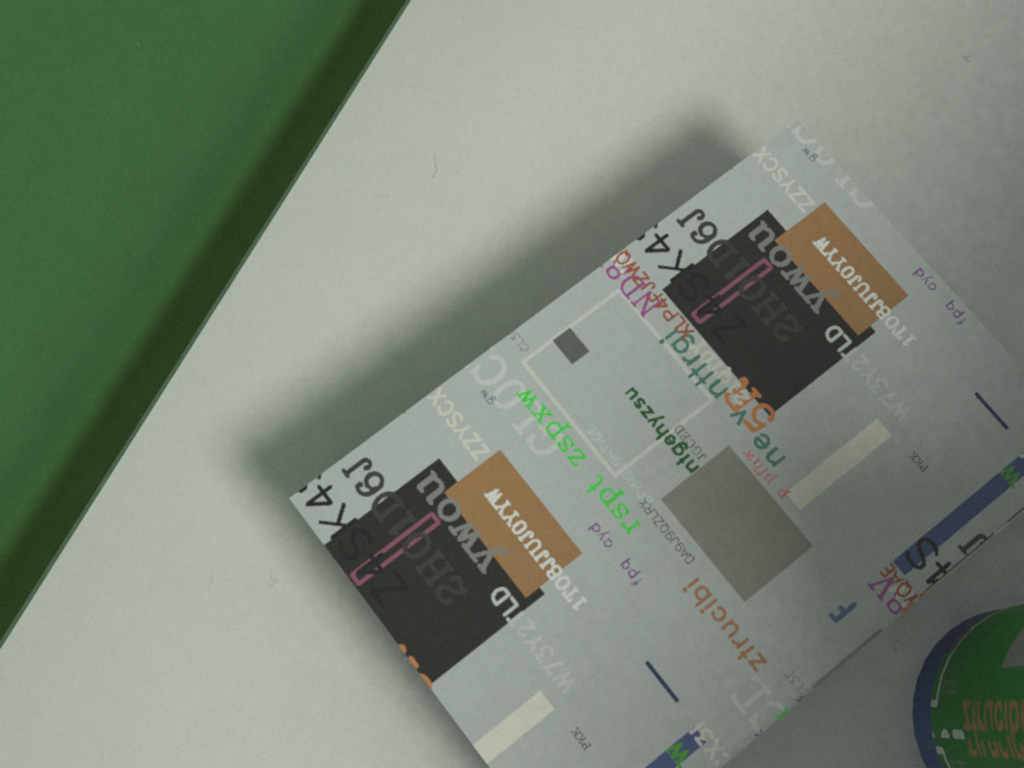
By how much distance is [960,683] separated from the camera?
0.312 m

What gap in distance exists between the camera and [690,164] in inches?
15.07

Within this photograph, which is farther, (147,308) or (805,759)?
(147,308)

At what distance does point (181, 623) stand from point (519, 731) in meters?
0.102

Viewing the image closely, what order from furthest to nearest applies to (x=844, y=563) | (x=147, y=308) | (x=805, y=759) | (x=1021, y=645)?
1. (x=147, y=308)
2. (x=805, y=759)
3. (x=844, y=563)
4. (x=1021, y=645)

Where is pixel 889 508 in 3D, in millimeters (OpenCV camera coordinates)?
(96, 32, 323)

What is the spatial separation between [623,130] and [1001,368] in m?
0.131

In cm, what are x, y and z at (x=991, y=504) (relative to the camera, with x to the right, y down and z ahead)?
(12.3, 3.1, 32.4)

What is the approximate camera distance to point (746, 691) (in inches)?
12.25

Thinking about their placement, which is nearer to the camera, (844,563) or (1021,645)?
(1021,645)

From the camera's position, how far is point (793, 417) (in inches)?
12.94

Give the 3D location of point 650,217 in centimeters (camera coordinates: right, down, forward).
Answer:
(4.1, -5.0, 37.8)

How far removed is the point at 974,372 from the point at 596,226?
11.5cm

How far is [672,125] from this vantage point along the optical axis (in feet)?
1.266

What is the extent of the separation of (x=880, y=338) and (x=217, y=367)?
0.607 feet

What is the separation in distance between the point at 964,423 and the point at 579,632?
0.114 meters

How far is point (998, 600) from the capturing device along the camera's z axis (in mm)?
351

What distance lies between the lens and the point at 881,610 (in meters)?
0.317

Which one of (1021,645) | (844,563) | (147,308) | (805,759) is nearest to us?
(1021,645)

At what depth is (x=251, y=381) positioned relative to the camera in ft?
1.195

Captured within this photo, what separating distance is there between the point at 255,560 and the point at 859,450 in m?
0.166

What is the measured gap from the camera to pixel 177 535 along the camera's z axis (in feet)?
1.158

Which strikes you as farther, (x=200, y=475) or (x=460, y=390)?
(x=200, y=475)
